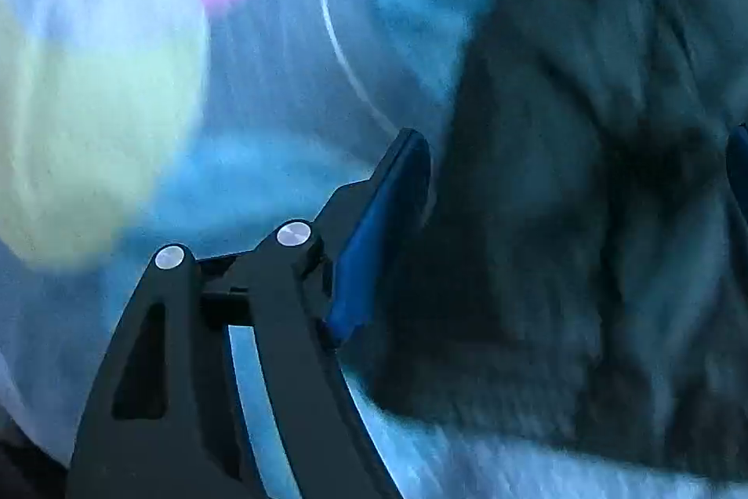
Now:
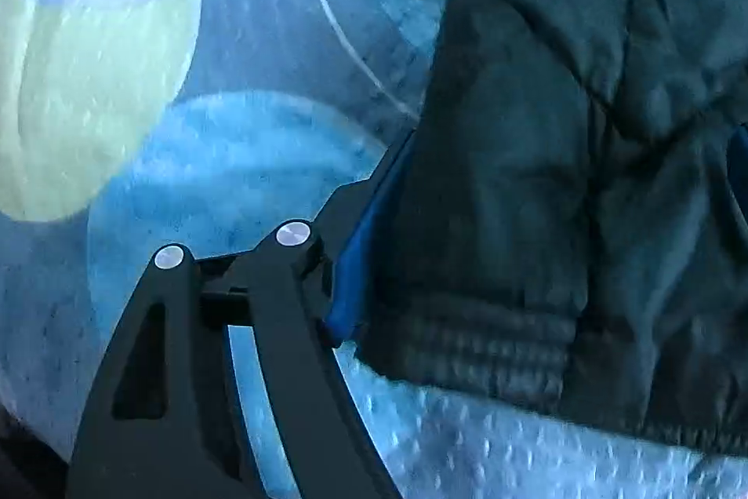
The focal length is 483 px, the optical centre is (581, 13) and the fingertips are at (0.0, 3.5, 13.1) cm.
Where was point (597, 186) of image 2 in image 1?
[617, 232]
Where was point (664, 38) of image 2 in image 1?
[684, 77]
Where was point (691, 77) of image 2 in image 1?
[711, 117]
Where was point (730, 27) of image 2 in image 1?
out of view
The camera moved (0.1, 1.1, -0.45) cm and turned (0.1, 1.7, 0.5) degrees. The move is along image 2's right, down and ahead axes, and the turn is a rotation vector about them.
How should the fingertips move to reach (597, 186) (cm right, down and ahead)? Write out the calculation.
Same point in image 1: (617, 232)
Lens distortion: too large to triangulate
Estimated depth ≈ 11.2 cm
Right of the camera ≈ 0.4 cm
Down from the camera ≈ 4.2 cm
From the fingertips = (right, down, depth) − fingertips = (0.4, 4.2, 11.2) − (0.0, 3.5, 13.1) = (0.4, 0.7, -1.9) cm
Between the fingers? yes
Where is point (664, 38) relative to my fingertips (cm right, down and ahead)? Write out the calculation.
Same point in image 1: (684, 77)
Lens distortion: small
With the camera's turn undone = (684, 77) rotated by (-0.1, -1.7, -0.5) degrees = (670, 77)
Parallax in y = 77 − 38 = 39 px
Pixels from centre = 77 − 13 = 64 px
Depth = (focal length × move down − pixels from centre × move ahead) ÷ parallax = (483 × 1.1 − 64 × (-0.45)) ÷ 39 = (531.3 − (-28.8)) ÷ 39 = 560.1 ÷ 39 = 14.4 cm
Right of the camera = (x − centre x) × depth ÷ focal length = (664 − 581) × 14.4 ÷ 483 = 2.5 cm
Down from the camera = (y − centre y) × depth ÷ focal length = (38 − 13) × 14.4 ÷ 483 = 0.7 cm
From the fingertips = (right, down, depth) − fingertips = (2.5, 0.7, 14.4) − (0.0, 3.5, 13.1) = (2.5, -2.8, 1.3) cm
Between the fingers? no
